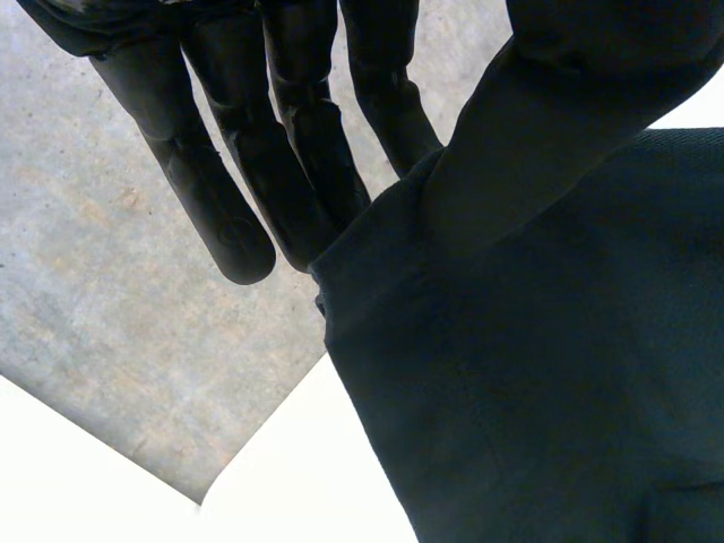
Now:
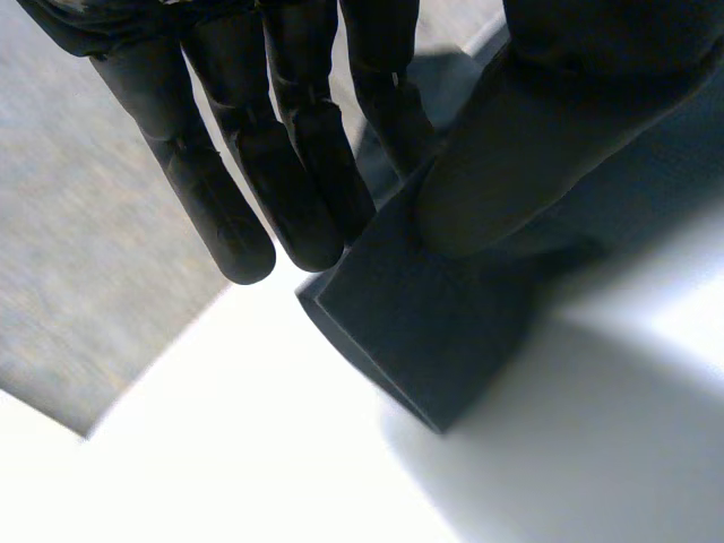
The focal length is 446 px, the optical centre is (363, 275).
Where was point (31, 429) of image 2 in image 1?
[163, 497]
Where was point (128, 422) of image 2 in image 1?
[246, 489]
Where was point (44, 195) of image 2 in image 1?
[173, 307]
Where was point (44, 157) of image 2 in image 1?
[174, 279]
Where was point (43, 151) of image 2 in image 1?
[174, 274]
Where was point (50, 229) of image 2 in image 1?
[176, 333]
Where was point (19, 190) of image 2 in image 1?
[156, 305]
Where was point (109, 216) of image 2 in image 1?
[219, 320]
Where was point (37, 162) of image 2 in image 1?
[169, 283]
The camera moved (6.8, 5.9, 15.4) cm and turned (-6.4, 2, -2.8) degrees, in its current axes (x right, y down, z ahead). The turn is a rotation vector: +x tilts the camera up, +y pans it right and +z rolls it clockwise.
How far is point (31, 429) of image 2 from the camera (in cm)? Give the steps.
Match in image 1: (163, 497)
Lens distortion: small
Without the rotation = (163, 497) rotated by (6.4, -2, 2.8) degrees = (145, 431)
Parallax in x = 145 - 31 = 114 px
Pixels from centre = 145 - 363 = -218 px
Depth = (focal length * move right - pixels from centre * move ahead) / parallax = (446 * 6.8 - (-218) * 15.4) / 114 = (3032.8 - (-3357.2)) / 114 = 6390 / 114 = 56.1 cm
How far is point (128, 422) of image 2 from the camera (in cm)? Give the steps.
Match in image 1: (246, 489)
Lens distortion: small
Without the rotation = (246, 489) rotated by (6.4, -2, 2.8) degrees = (226, 426)
Parallax in x = 226 - 128 = 98 px
Pixels from centre = 226 - 363 = -137 px
Depth = (focal length * move right - pixels from centre * move ahead) / parallax = (446 * 6.8 - (-137) * 15.4) / 98 = (3032.8 - (-2109.8)) / 98 = 5142.6 / 98 = 52.5 cm
